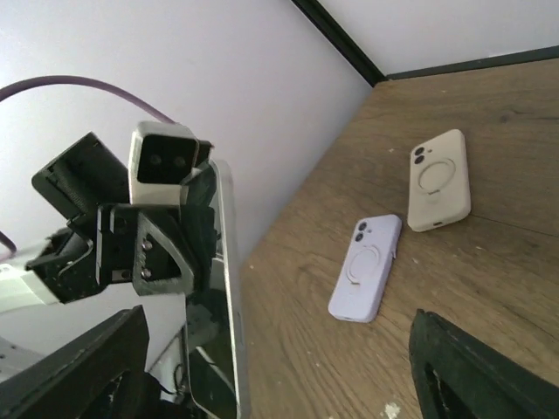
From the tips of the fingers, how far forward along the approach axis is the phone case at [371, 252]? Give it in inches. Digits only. 12.6
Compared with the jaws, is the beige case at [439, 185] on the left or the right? right
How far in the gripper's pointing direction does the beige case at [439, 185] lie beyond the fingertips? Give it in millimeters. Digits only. 334
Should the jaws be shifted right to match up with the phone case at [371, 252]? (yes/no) yes
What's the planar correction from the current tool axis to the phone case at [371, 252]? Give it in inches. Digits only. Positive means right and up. [4.7, -6.9]
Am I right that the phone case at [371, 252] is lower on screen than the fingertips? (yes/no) no
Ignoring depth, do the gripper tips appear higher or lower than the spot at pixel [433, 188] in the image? lower
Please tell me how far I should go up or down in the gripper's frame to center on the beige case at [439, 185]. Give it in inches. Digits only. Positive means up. -3.3
